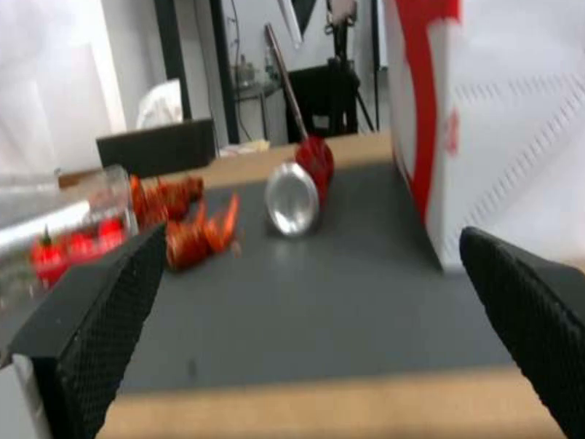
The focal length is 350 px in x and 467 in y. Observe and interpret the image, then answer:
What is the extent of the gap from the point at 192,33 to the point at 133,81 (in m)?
0.30

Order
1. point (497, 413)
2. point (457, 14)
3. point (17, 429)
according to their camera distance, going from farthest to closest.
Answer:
point (457, 14), point (497, 413), point (17, 429)

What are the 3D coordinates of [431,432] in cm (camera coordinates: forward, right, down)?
(17.6, 6.9, 8.0)

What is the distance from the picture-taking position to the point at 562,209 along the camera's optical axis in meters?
0.27

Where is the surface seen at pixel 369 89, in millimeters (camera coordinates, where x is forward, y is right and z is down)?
(2456, 535, -675)

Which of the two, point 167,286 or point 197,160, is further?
point 197,160

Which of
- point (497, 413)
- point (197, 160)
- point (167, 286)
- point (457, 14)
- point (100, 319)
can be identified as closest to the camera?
point (100, 319)

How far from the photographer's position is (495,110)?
25.9 cm

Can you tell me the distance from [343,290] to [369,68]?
2.34m

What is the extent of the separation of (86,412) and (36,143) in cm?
101.1

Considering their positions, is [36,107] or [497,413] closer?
[497,413]

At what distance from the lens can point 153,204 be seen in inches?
18.64

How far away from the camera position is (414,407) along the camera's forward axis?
7.20 inches

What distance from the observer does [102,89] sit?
0.80m

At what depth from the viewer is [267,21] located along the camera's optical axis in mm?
2597

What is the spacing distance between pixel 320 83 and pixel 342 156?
6.789 feet

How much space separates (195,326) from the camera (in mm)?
268

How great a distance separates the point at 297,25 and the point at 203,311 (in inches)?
44.14

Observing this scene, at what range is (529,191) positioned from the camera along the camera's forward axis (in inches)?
10.60

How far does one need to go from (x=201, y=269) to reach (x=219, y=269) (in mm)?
20

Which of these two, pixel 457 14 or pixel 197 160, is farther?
pixel 197 160

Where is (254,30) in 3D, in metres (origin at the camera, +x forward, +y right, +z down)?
(2.588, -0.282, -1.040)

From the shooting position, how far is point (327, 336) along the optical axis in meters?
0.24
